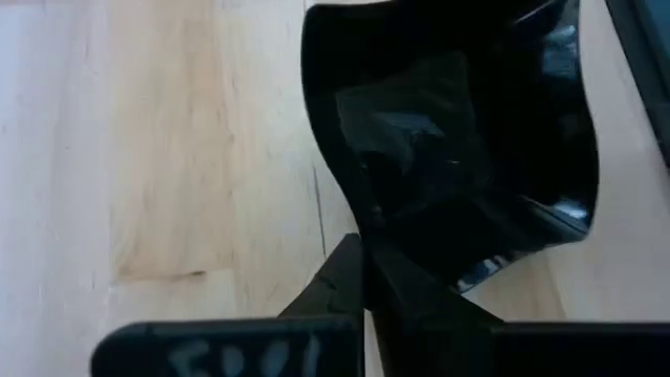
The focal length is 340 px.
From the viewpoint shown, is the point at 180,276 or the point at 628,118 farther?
the point at 628,118

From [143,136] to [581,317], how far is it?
0.614 feet

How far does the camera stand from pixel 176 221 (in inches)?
5.03

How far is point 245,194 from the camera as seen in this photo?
0.132 metres

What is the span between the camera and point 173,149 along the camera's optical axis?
5.25 inches

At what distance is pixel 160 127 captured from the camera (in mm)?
135

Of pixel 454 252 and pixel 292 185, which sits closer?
pixel 454 252

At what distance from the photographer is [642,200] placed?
0.144m

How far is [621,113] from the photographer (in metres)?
0.152

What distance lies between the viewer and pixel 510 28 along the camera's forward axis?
0.108m

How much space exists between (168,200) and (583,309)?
16.8 centimetres

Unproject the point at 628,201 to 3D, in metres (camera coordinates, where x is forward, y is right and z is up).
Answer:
(0.144, 0.125, -0.004)

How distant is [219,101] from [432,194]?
9.3 cm

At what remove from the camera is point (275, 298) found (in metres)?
0.125

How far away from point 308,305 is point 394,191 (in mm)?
58

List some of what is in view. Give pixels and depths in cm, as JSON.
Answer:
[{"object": "small dark square plate", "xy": [461, 137], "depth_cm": 11.6}]

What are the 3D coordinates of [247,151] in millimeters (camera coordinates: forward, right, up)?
(136, -36, 16)
